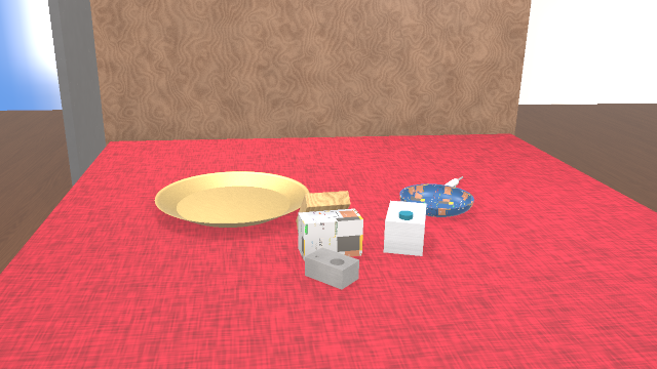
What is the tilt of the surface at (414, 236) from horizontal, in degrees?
90°
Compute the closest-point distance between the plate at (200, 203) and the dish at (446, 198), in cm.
16.9 cm
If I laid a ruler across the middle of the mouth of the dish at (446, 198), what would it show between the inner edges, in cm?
13.0 cm
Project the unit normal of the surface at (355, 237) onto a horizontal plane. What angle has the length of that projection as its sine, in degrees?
90°
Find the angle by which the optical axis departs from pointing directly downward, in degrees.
71°
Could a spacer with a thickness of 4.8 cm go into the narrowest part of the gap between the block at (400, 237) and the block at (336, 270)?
yes
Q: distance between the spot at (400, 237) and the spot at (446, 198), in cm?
27.5 cm
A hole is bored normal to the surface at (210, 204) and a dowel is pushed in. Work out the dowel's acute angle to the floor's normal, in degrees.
0°
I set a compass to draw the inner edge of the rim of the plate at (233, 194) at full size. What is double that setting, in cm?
27.4 cm
